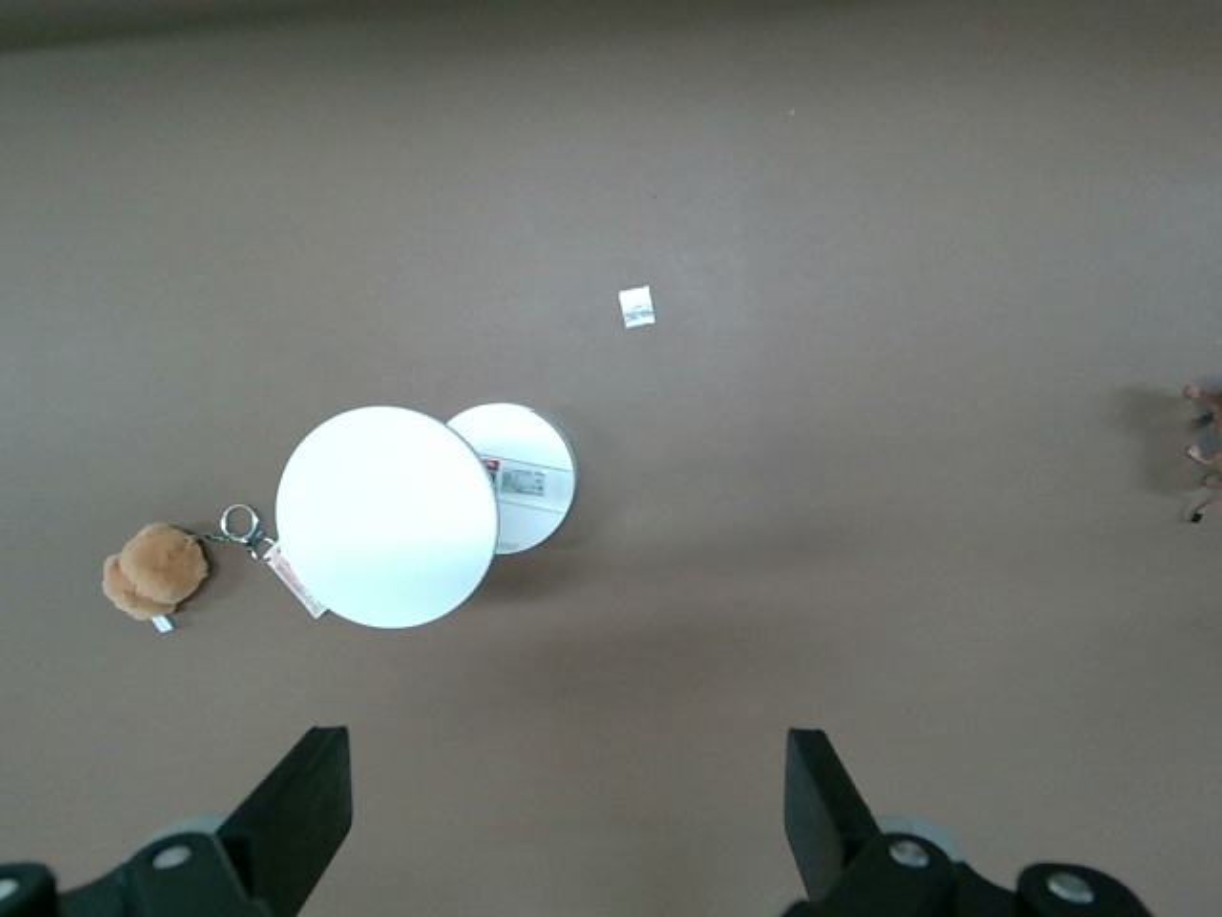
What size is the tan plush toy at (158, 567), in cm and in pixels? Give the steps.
Real size ≈ 7.7 cm
Opposite edges: (117, 605), (192, 537)
Size in the image = √((192 - 117)² + (605 - 537)²) = 101 px
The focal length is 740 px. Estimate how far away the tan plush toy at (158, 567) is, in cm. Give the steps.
Depth = focal length · real size / size in the image = 740 · 7.7 / 101 = 56.4 cm
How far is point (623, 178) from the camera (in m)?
0.58
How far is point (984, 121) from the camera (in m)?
0.57
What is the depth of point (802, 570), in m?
0.60
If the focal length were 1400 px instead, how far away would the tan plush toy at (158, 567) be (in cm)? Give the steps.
Depth = focal length · real size / size in the image = 1400 · 7.7 / 101 = 106.7 cm
